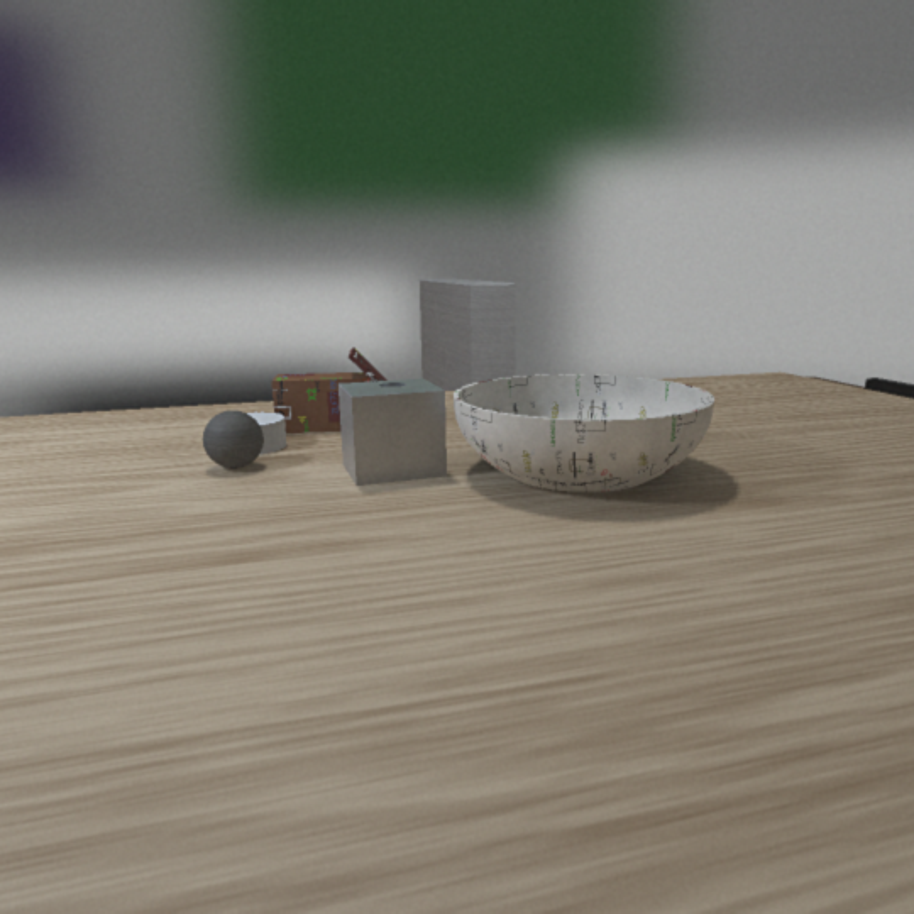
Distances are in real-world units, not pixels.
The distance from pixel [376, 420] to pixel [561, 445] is 130mm.
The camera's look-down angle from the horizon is 15 degrees.
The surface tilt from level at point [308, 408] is 90 degrees.
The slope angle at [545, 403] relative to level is 67 degrees.
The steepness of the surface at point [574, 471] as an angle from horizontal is 49 degrees.
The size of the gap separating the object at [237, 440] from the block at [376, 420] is 57mm.
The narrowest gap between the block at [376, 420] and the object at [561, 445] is 6mm.
